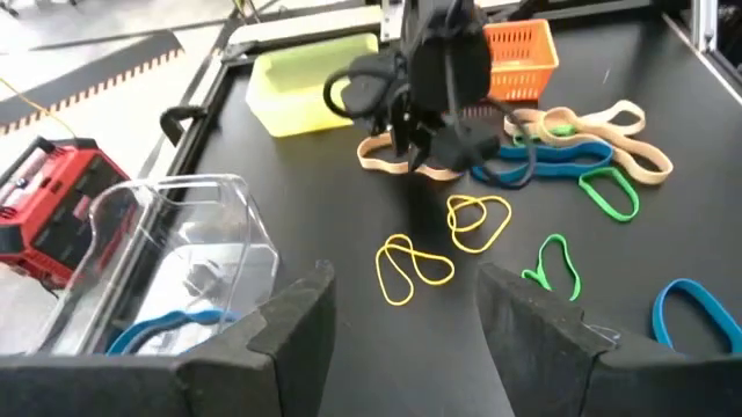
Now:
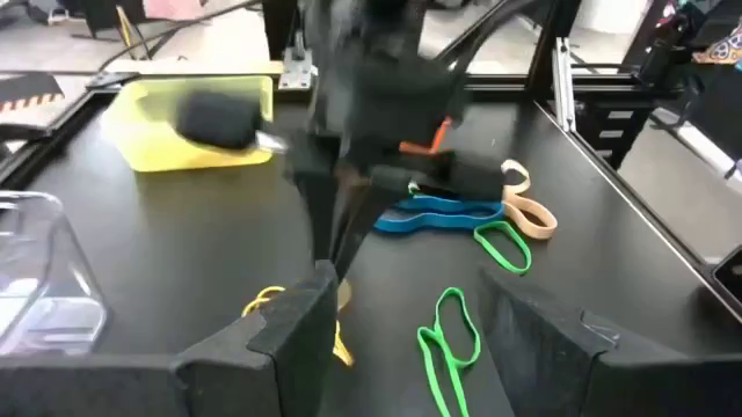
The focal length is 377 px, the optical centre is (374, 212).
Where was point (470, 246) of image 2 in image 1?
[577, 192]
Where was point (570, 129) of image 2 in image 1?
[708, 47]
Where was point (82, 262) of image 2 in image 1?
[262, 220]
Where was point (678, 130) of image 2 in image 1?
out of view
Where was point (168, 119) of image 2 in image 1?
[293, 89]
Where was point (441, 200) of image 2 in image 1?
[546, 149]
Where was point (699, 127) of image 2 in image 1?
out of view
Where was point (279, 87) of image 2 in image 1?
[382, 39]
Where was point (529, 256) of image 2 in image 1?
[636, 203]
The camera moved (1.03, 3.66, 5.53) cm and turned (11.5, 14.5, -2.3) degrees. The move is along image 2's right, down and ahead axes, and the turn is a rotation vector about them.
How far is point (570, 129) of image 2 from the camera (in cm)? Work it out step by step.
Match in image 1: (708, 47)
Lens distortion: small
Corrected for the turn = (708, 47) rotated by (-11.5, -14.5, 2.3) degrees = (558, 158)
Parallax in y = 158 - 129 = 29 px
Pixels from centre = 158 - 212 = -54 px
Depth = (focal length × move down - pixels from centre × move ahead) / parallax = (377 × 3.66 - (-54) × 5.53) / 29 = (1379.82 - (-298.62)) / 29 = 1678.44 / 29 = 57.9 cm
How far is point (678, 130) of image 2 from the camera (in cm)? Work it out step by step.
Match in image 1: out of view, so can't triangulate
Depth by eye ≈ 258.8 cm
